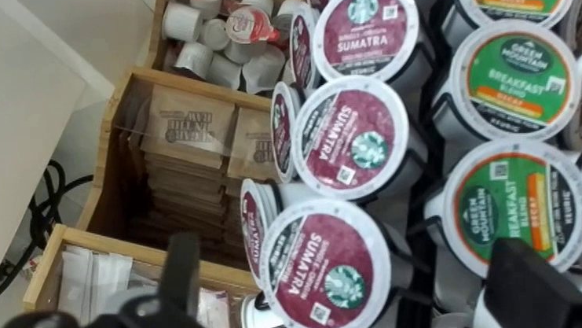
Query: For my depth test, please say which of the black pod carousel @ (415, 326) and the spot at (548, 274) is the farther object.
(a) the black pod carousel @ (415, 326) (b) the spot at (548, 274)
Result: (a) the black pod carousel @ (415, 326)
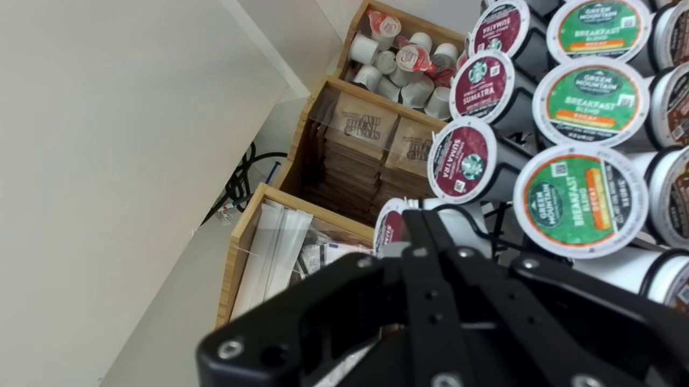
Query: For my depth test, please say which of the spot at (278, 152) and the wooden organizer @ (307, 207) is the farther object.
(a) the wooden organizer @ (307, 207) (b) the spot at (278, 152)
Result: (b) the spot at (278, 152)
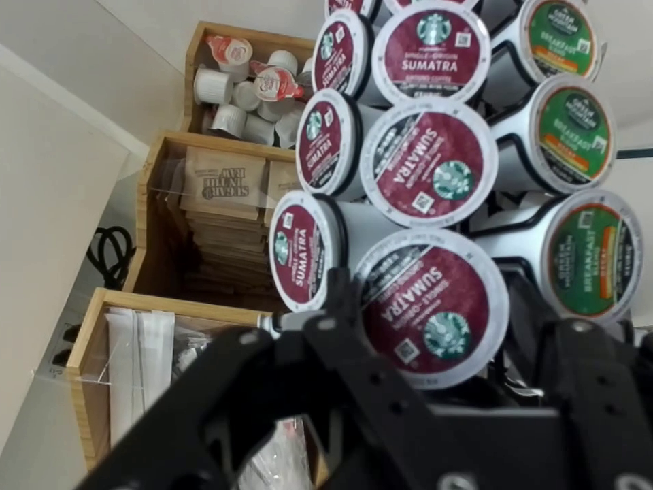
Query: For my depth test, please say which of the maroon Sumatra coffee pod @ (437, 309) and the wooden organizer @ (164, 300) is the farther object.
(a) the wooden organizer (b) the maroon Sumatra coffee pod
Result: (a) the wooden organizer
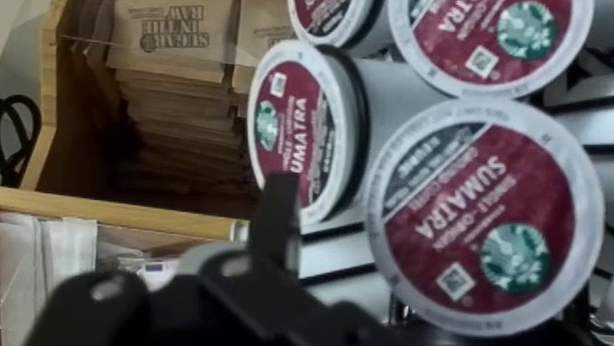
Query: For my depth test, please say which of the dark red Sumatra pod @ (486, 219) and the wooden organizer @ (50, 65) is the farther object.
(a) the dark red Sumatra pod (b) the wooden organizer
Result: (b) the wooden organizer
